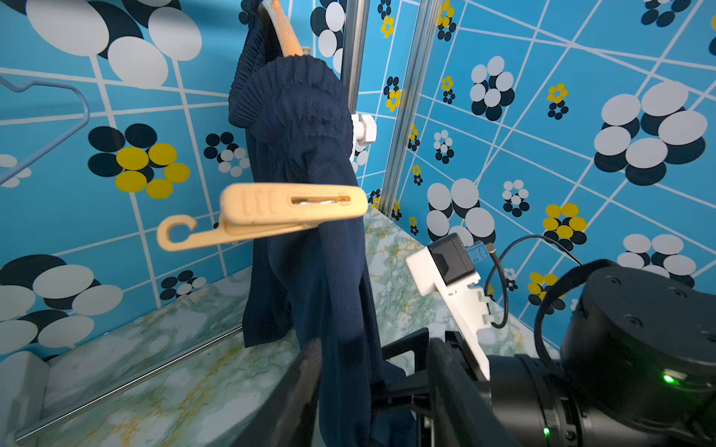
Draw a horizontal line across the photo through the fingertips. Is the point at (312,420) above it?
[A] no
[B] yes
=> [A] no
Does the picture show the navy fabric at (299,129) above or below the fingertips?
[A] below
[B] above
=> [B] above
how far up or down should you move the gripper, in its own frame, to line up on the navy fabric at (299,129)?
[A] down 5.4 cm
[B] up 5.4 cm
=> [B] up 5.4 cm
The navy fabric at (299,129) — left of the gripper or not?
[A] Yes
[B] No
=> [A] Yes
